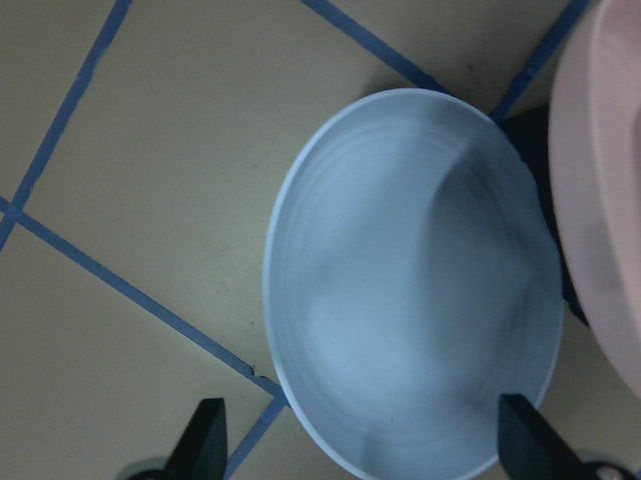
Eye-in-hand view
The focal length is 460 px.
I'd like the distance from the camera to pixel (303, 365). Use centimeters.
23.6cm
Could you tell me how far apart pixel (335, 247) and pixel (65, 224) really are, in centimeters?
20.0cm
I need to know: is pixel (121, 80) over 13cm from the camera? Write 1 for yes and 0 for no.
1
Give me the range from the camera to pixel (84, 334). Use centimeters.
34.5cm
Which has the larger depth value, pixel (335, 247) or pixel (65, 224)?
pixel (65, 224)
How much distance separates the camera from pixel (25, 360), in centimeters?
35.3cm
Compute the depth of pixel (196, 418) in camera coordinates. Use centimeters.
13.2cm
